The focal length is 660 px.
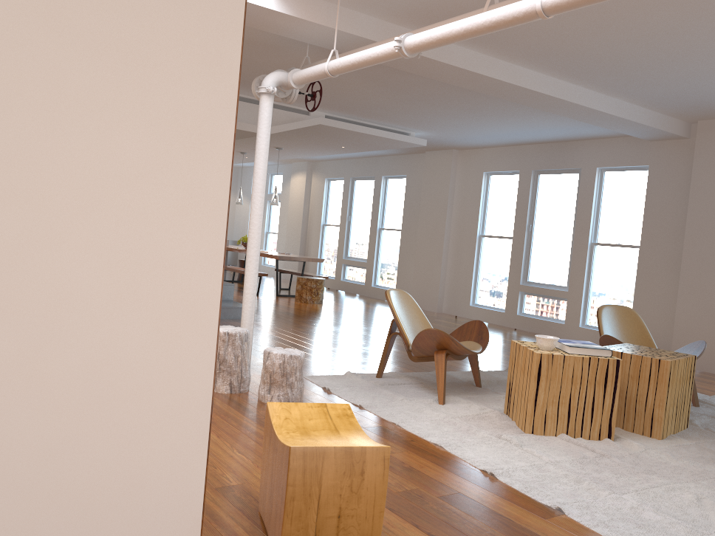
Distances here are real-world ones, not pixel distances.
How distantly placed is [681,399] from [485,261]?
597cm

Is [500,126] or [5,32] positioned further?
[500,126]

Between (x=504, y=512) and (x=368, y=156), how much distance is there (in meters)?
10.4

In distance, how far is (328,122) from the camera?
8.49 m

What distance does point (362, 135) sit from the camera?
903cm

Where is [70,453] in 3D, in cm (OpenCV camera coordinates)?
(-55, 36, 126)

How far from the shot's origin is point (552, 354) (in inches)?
158

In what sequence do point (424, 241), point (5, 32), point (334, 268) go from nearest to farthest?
point (5, 32) → point (424, 241) → point (334, 268)

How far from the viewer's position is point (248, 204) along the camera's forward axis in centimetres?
1728

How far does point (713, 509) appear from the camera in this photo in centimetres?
304

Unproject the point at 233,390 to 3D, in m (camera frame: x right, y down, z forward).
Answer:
(-0.83, 0.82, 4.38)

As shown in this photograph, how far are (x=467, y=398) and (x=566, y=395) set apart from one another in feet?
3.16

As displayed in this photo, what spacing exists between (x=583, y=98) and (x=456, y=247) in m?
4.50

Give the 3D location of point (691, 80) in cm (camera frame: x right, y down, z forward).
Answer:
(299, -168, 587)

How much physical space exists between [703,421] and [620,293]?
12.2 ft

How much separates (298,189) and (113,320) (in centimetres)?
1375

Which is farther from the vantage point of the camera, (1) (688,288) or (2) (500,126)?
(2) (500,126)

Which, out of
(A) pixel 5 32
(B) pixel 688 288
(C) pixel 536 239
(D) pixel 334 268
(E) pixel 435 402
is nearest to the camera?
(A) pixel 5 32

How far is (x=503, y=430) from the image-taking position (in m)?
4.10

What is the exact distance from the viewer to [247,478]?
9.61ft

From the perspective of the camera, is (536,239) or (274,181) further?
(274,181)

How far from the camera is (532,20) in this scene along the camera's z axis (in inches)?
121

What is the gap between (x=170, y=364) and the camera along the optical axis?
4.44ft
